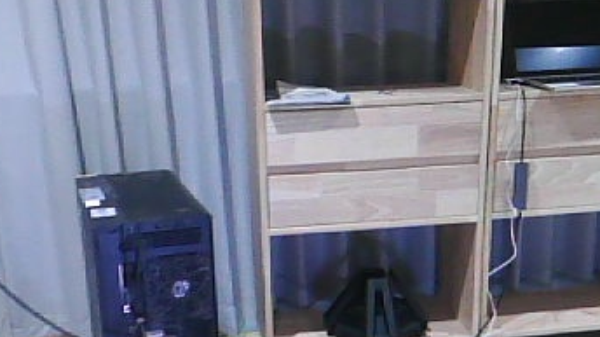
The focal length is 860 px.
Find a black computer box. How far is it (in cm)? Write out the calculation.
Location: (154, 316)
Endpoints: (97, 327), (216, 313)
Size in pixels = √((216 - 97)² + (327 - 313)²) = 120 px
True size ≈ 25.6 cm
Distance = focal length · true size / size in pixels = 860 · 25.6 / 120 = 183.5 cm
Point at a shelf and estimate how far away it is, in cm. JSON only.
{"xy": [379, 168], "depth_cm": 216.6}
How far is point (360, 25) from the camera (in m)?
2.397
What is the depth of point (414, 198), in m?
2.202
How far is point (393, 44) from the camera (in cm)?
242.7
